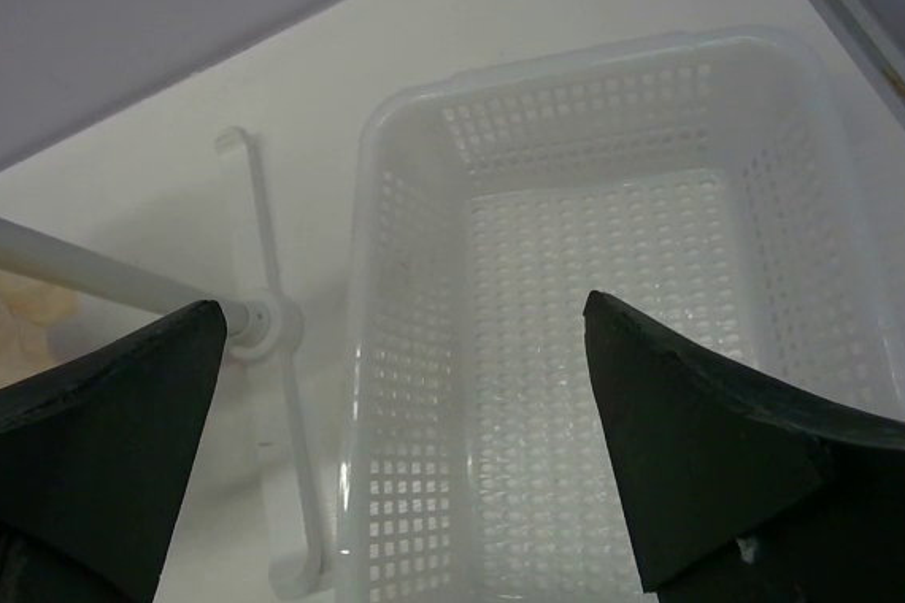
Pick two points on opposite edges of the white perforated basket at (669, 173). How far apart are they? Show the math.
Physical span ≈ 26.2 cm
Edges: (349, 322), (889, 312)
Apparent span = √((889 − 349)² + (322 − 312)²) = 540 px
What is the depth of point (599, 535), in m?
0.37
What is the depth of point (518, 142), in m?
0.42
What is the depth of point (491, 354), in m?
0.43
